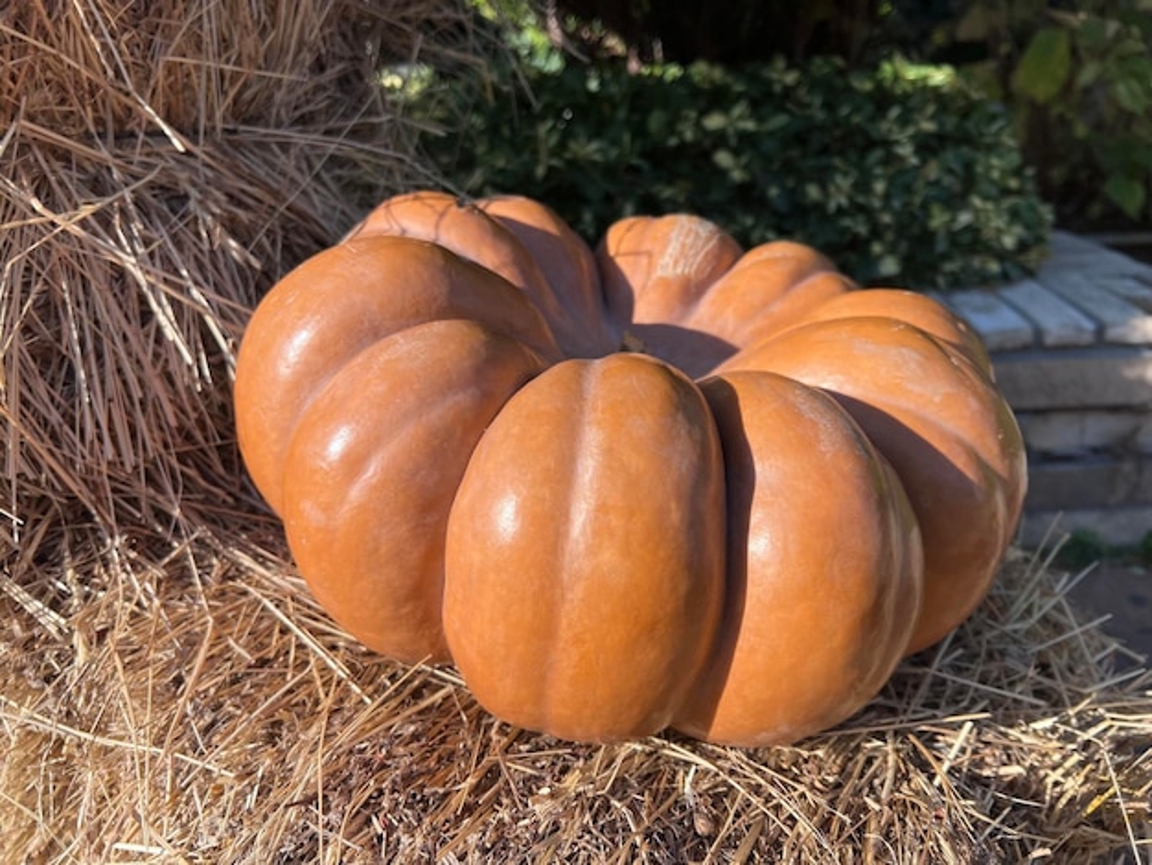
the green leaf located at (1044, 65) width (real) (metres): 0.08
